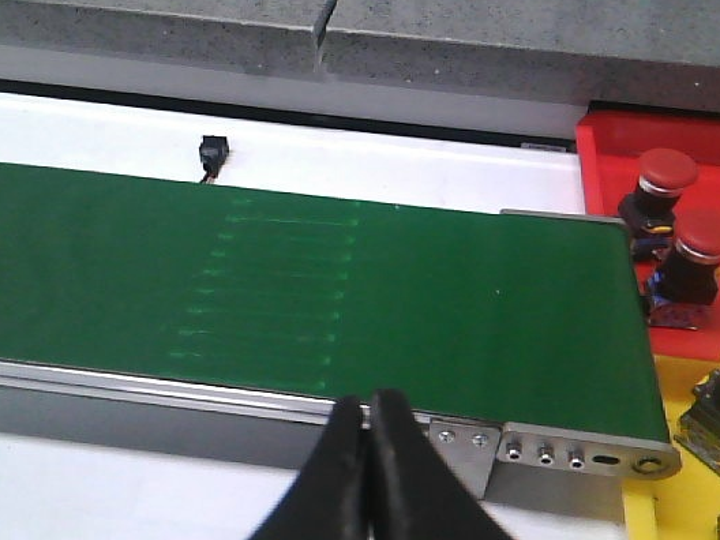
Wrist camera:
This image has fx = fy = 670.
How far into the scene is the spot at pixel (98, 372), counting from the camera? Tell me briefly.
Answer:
Maybe 33.0 centimetres.
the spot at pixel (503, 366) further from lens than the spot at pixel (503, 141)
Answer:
nope
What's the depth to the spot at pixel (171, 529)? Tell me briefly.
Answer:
I'd say 34.7 centimetres.
